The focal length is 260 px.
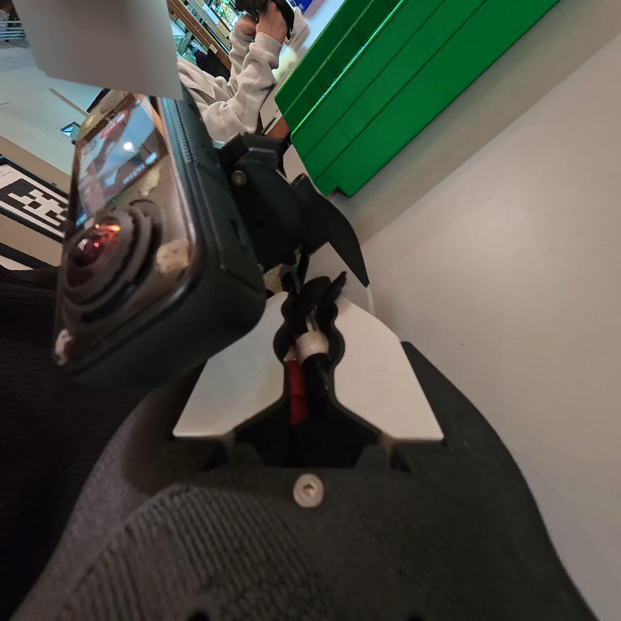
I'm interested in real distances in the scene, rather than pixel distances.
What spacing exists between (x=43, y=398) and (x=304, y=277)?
251 mm

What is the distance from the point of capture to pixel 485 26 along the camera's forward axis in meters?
0.224

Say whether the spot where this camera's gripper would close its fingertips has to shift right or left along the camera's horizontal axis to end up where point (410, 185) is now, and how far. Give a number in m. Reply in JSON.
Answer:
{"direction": "right", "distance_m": 0.100}

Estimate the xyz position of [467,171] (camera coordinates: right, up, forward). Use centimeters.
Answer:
(13.3, 11.7, 22.0)

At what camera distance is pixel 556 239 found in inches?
6.10

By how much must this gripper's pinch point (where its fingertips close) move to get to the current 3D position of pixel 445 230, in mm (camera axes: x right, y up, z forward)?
(109, 58, 64)

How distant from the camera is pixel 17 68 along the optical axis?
10.612 ft

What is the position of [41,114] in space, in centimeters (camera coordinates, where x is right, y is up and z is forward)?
(-326.2, 237.8, 316.4)

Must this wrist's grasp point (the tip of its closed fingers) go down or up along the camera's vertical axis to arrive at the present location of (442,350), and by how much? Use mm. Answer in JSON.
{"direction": "down", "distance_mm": 34}

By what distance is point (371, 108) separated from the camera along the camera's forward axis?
252mm

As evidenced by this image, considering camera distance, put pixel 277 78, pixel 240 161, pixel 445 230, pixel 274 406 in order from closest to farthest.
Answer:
pixel 274 406, pixel 240 161, pixel 445 230, pixel 277 78

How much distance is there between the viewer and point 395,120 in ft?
0.873

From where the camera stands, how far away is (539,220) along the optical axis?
0.165 meters

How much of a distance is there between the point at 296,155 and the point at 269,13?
379 mm

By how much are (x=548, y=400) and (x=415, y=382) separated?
10.1 centimetres

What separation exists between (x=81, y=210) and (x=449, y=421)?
11.4cm

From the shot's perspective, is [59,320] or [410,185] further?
[410,185]

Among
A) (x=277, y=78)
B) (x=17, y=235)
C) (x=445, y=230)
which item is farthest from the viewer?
(x=277, y=78)

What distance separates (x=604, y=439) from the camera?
0.112 m

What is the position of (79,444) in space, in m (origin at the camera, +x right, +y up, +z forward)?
(-0.194, -0.113, 0.219)

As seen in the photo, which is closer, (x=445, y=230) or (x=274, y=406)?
(x=274, y=406)

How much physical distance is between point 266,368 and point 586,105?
26.9 centimetres

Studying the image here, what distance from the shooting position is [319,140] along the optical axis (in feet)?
0.868

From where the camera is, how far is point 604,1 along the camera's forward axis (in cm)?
19.6

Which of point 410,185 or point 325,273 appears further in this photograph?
point 410,185

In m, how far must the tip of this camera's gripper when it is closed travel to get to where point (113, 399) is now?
0.234

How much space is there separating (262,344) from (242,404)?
0.025m
